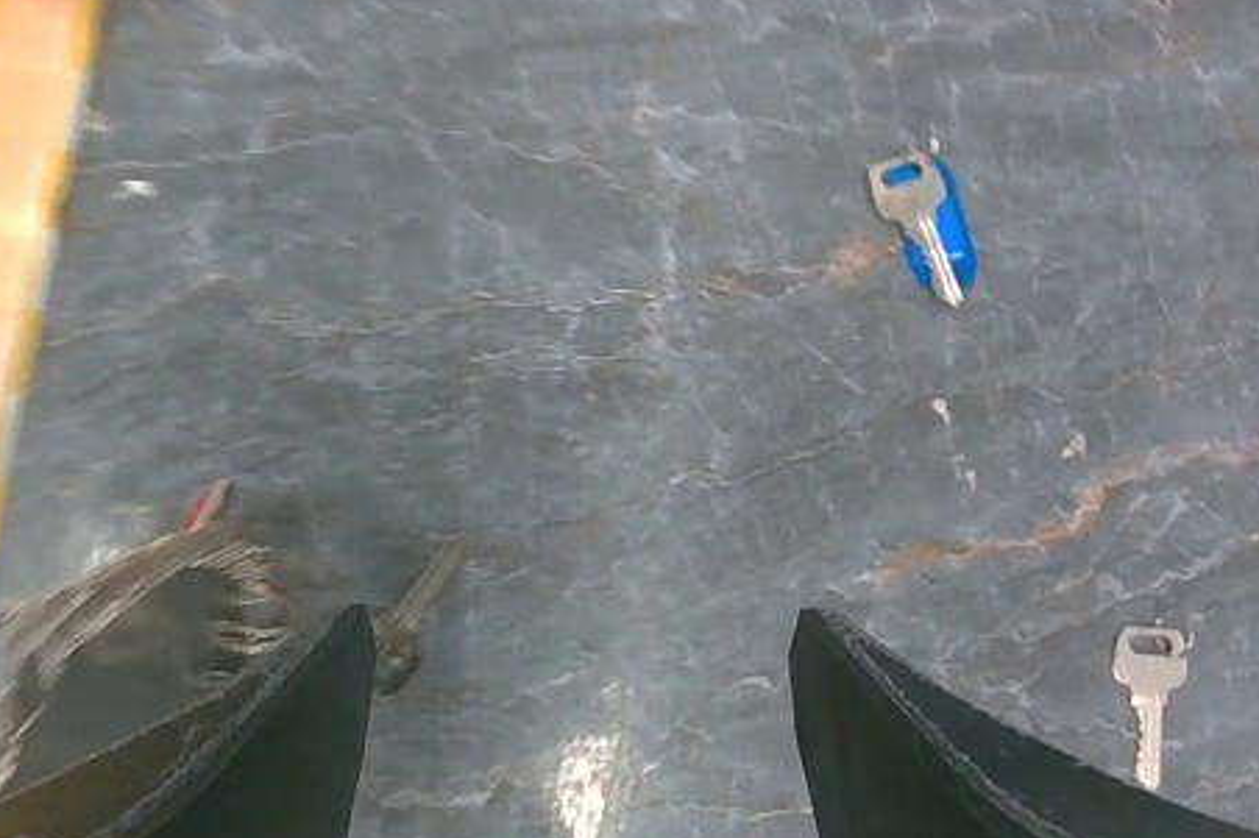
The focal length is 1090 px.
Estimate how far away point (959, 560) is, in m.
0.353
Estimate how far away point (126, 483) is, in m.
0.330
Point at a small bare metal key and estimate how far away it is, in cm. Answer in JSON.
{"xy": [1146, 655], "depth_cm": 35.5}
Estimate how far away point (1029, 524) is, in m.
0.357
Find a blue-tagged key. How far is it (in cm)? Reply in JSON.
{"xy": [912, 185], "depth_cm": 36.1}
